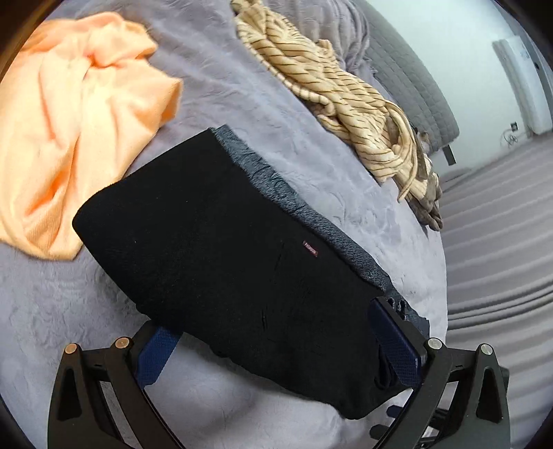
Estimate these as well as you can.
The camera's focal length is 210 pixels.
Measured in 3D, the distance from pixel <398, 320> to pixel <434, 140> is 1.903 m.
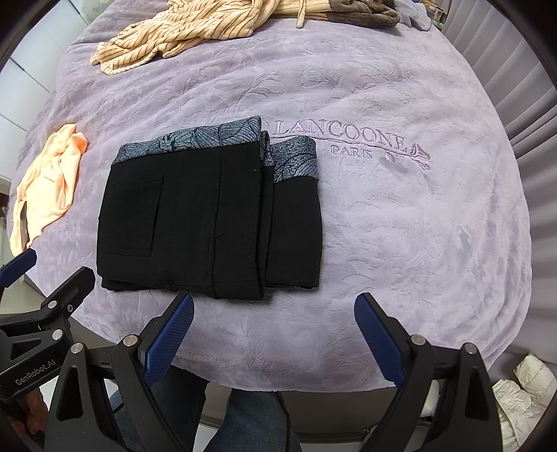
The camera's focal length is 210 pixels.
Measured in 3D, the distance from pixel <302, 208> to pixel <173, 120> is 0.289 m.
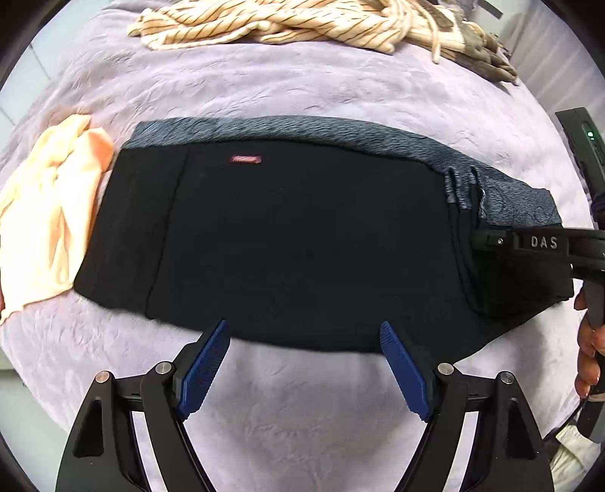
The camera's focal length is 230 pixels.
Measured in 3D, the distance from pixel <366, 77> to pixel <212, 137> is 0.224 m.
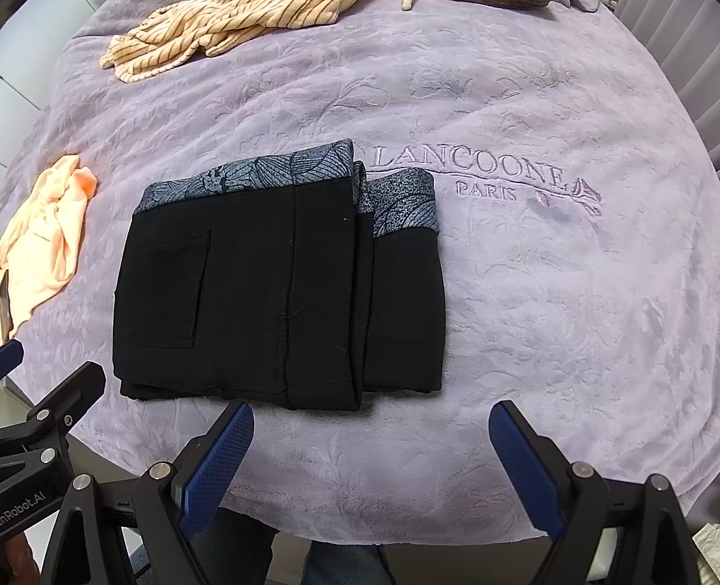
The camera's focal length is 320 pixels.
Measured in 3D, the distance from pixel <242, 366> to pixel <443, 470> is 0.169 m.
